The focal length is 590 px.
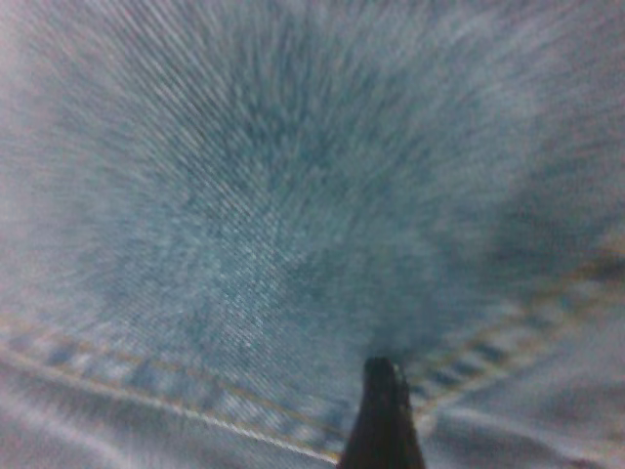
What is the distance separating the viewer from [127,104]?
0.109 metres

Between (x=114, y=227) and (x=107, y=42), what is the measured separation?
0.123 ft

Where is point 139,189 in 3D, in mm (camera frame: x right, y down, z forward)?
(-33, -10, 118)

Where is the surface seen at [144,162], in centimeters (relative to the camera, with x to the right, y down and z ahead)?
(-3.1, -1.5, 11.5)

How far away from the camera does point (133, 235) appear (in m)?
0.124

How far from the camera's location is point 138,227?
0.123 meters

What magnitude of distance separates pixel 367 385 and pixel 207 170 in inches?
2.01

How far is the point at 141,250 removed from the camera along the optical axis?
126 millimetres

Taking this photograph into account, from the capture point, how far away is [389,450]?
0.089 m

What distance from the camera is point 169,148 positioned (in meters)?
0.113

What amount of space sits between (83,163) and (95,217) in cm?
1.2

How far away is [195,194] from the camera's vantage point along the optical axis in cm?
11.8

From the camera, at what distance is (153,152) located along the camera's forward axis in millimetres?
114

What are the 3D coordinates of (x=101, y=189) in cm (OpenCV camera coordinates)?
(-4.1, -1.0, 11.9)

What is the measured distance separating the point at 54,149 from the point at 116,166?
0.012 metres

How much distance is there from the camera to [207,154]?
113 millimetres
